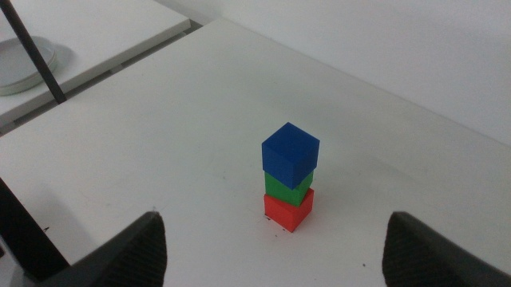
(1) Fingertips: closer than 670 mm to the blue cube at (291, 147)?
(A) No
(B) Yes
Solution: B
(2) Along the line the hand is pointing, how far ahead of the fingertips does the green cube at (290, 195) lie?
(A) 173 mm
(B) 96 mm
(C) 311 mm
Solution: C
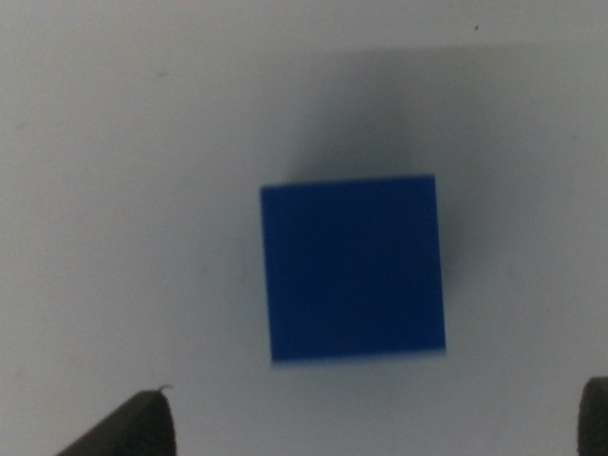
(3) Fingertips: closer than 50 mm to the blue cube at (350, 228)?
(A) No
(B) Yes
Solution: A
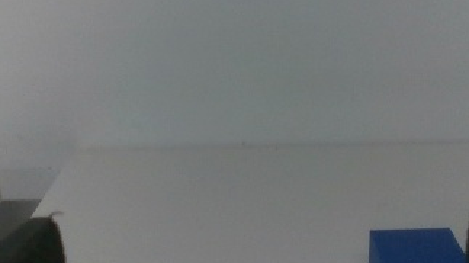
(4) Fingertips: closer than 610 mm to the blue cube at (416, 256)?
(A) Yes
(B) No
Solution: A
